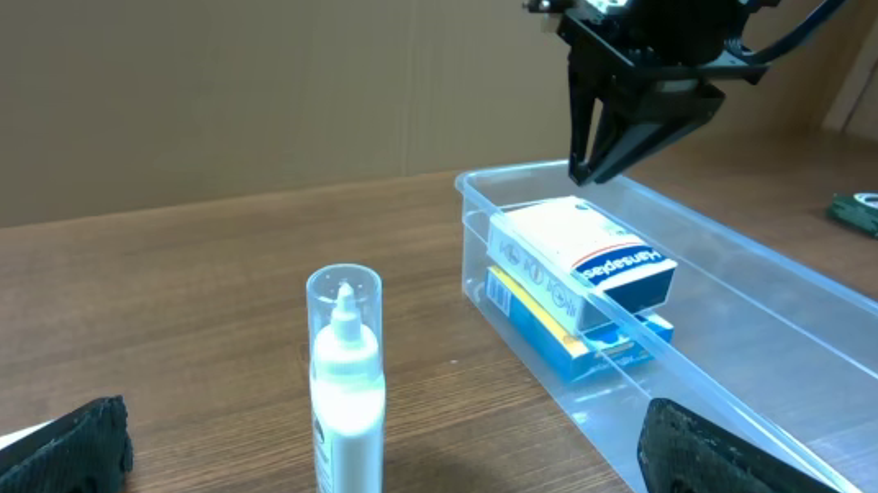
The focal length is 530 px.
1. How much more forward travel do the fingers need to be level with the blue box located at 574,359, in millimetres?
Close to 175 millimetres.
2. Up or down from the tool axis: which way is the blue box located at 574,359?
In the gripper's own frame, pointing straight at the blue box located at 574,359 requires the gripper to move down.
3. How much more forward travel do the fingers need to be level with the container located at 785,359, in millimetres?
Close to 211 millimetres.
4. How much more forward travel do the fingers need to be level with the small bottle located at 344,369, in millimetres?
Close to 77 millimetres.
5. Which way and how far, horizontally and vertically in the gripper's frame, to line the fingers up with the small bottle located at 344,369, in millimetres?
In the end effector's frame, pointing the fingers straight at the small bottle located at 344,369 calls for a shift of 15 millimetres to the left and 52 millimetres down.
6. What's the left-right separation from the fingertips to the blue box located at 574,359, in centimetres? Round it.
For the blue box located at 574,359: 11 centimetres to the right.
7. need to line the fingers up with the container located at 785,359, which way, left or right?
Right, judging by the image.
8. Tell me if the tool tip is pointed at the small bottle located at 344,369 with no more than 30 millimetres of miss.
Nope.
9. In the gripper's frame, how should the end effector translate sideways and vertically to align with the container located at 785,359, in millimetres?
In gripper coordinates, pointing the fingers straight at the container located at 785,359 calls for a shift of 266 millimetres to the right and 156 millimetres down.
